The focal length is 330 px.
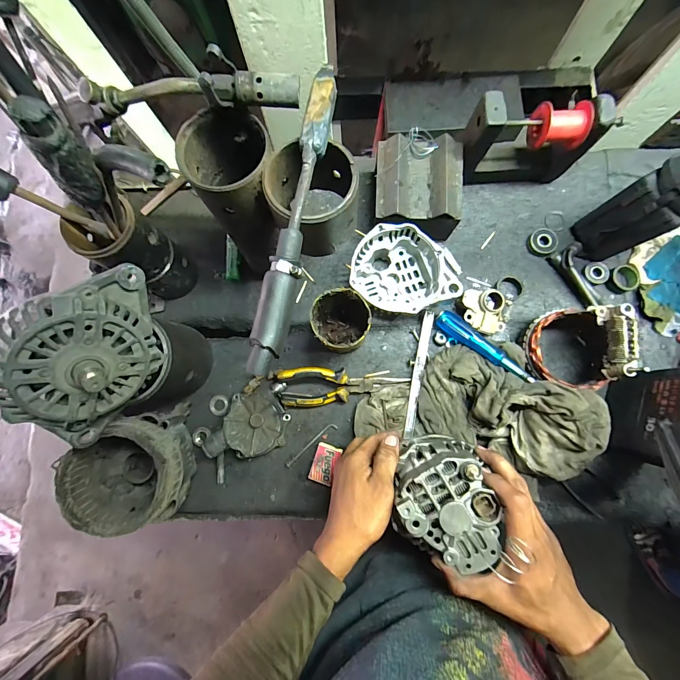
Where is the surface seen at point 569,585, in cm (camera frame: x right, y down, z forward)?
(21.8, 23.4, 31.1)

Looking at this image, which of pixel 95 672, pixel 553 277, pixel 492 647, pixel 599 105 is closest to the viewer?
pixel 492 647

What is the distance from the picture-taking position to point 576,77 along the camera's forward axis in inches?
33.03

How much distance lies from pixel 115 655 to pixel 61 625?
0.225 meters

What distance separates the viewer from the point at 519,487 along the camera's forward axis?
33.0 cm

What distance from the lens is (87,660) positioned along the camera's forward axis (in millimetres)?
1201

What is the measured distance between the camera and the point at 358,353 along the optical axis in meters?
0.508

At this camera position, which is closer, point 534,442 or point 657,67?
point 534,442

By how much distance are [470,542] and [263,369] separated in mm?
272

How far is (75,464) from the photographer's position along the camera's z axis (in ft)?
1.323

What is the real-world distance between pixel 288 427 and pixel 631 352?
462mm

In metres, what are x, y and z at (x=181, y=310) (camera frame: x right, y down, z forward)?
(-0.259, -0.048, 0.532)

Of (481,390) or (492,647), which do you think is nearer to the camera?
(492,647)

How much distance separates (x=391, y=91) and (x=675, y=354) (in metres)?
0.748

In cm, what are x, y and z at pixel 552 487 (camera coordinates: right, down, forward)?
(30.3, 20.9, 46.4)

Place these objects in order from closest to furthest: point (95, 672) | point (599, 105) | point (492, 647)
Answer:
point (492, 647), point (599, 105), point (95, 672)

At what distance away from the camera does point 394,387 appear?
48.3cm

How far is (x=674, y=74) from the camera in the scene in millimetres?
537

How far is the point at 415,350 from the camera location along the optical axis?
50.3cm

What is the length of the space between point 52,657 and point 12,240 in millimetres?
1907

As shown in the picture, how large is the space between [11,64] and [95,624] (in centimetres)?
174.9

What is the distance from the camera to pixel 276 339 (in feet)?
0.878

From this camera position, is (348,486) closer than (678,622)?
Yes
